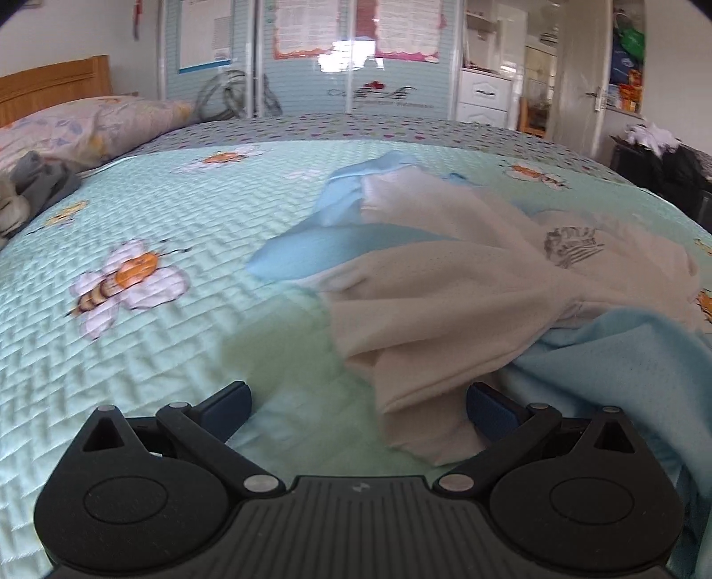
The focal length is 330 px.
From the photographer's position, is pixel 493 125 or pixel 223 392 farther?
pixel 493 125

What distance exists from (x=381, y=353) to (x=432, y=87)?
93.61 inches

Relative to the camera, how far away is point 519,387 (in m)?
0.125

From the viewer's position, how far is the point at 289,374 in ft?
0.516

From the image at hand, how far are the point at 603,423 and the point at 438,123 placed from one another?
1.252 meters

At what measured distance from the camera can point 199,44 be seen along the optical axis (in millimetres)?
1591

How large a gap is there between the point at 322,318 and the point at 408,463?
0.096 meters

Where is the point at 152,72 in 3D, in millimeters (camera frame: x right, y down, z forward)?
(-1493, -1718, 1595)

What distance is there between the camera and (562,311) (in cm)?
12.8

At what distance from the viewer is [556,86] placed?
224.3 centimetres

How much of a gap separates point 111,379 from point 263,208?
229mm

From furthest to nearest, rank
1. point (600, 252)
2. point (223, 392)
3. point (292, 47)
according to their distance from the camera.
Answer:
point (292, 47) > point (600, 252) > point (223, 392)

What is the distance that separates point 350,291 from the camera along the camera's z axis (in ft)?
0.547

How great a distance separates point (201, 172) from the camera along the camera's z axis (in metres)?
0.461

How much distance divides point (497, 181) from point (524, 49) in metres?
2.978

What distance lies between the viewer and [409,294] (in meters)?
0.152

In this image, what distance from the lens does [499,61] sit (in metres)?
2.099

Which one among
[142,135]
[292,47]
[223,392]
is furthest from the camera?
[292,47]

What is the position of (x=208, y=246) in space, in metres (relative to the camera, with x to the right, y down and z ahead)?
(-0.123, -0.052, 0.251)

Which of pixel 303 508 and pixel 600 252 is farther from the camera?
pixel 600 252

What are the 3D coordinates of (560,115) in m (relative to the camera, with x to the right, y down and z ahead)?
(1.903, -1.838, 2.319)

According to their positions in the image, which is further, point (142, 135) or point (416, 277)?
point (142, 135)

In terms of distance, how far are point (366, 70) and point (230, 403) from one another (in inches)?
93.33
